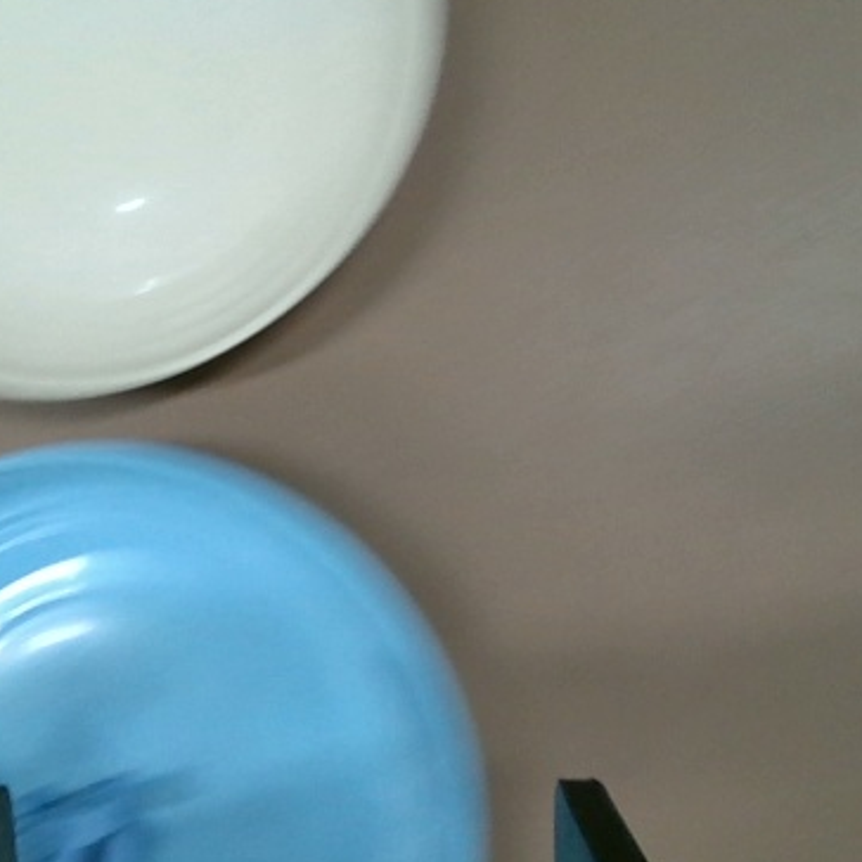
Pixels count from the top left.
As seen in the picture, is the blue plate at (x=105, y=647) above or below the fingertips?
above
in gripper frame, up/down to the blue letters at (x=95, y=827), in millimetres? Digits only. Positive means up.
-57
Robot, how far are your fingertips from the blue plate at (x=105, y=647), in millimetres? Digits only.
116
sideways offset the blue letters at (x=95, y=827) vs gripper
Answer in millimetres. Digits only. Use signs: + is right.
-61
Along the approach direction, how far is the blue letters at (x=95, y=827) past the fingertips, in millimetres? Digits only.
93
